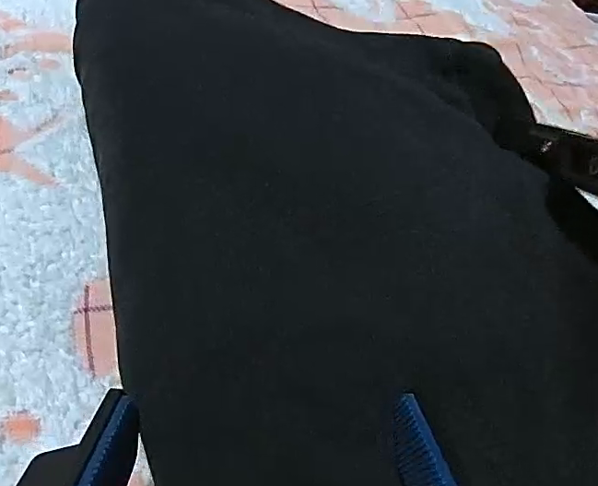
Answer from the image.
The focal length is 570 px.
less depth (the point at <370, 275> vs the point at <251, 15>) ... The point at <370, 275>
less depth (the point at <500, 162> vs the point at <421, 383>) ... The point at <421, 383>
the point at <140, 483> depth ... 5.6 inches
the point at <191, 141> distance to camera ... 6.1 inches
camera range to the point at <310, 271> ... 5.3 inches
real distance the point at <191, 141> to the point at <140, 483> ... 3.8 inches
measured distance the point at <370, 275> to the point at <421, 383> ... 1.2 inches
